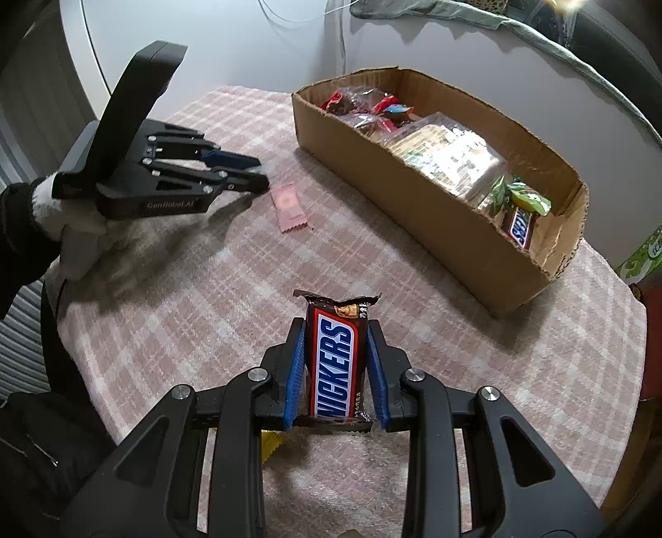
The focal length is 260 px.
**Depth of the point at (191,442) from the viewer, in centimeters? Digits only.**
4.9

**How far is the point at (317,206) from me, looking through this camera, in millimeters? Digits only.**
205

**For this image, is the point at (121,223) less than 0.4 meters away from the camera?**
yes

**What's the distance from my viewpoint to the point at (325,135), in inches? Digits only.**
7.5

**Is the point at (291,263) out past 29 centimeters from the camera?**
no

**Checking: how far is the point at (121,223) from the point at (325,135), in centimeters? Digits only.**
23.1

